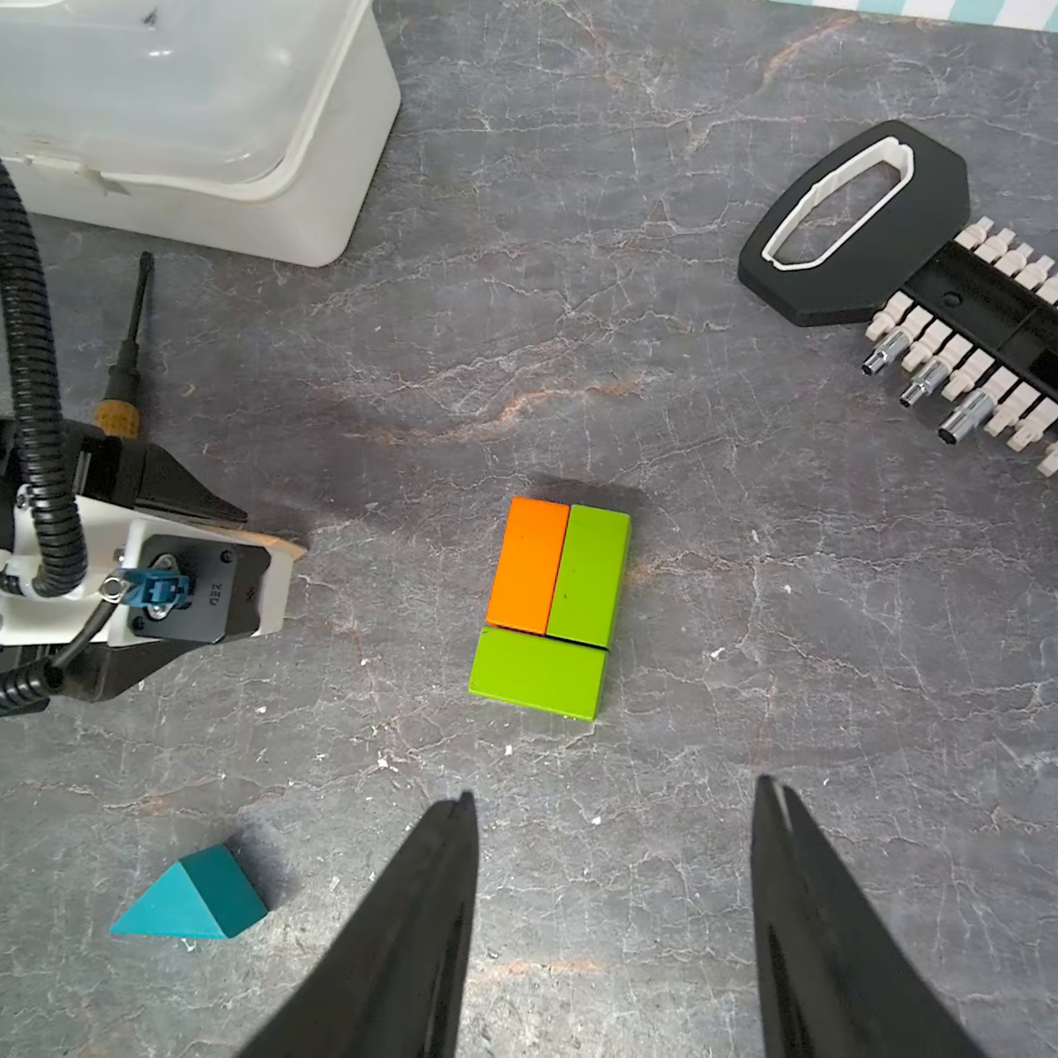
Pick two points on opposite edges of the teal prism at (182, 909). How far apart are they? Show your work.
Physical span: about 3.2 cm
Edges: (162, 876), (201, 939)
Span in pixels = sqrt((201 - 162)^2 + (939 - 876)^2) = 74 px
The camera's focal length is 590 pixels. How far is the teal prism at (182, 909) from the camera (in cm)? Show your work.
Depth = focal length * physical span / span in pixels = 590 * 3.2 / 74 = 25.5 cm
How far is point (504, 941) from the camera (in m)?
0.28
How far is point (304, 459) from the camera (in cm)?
34.7
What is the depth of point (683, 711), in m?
0.30
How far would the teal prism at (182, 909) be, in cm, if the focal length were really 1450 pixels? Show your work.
Depth = focal length * physical span / span in pixels = 1450 * 3.2 / 74 = 62.7 cm
